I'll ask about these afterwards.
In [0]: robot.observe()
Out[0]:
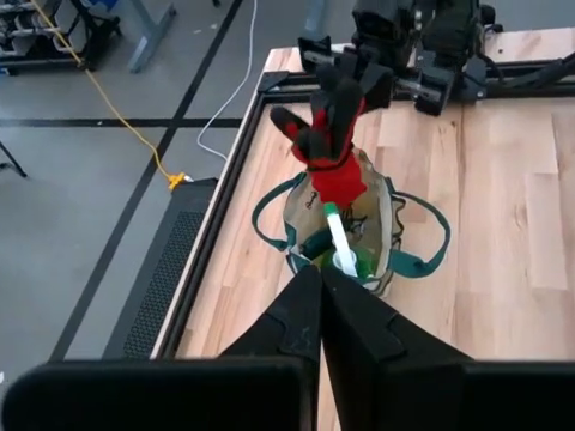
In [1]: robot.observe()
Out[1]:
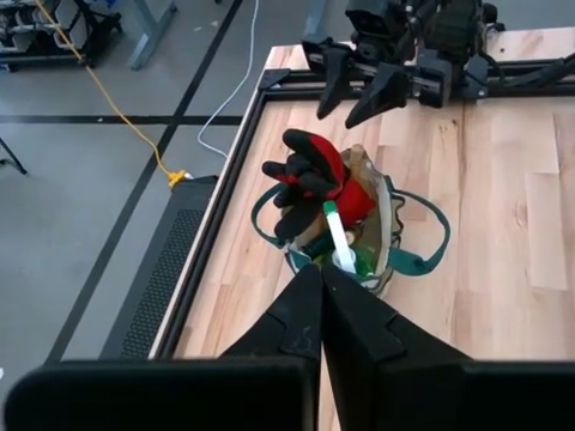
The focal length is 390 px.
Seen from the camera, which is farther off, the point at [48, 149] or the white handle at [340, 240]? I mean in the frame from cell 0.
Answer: The point at [48, 149].
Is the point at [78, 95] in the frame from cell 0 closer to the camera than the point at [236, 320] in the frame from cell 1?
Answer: No.
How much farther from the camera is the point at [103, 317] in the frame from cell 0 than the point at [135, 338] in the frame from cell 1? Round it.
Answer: 86 cm.
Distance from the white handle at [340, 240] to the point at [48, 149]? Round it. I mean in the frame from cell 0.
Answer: Approx. 253 cm.
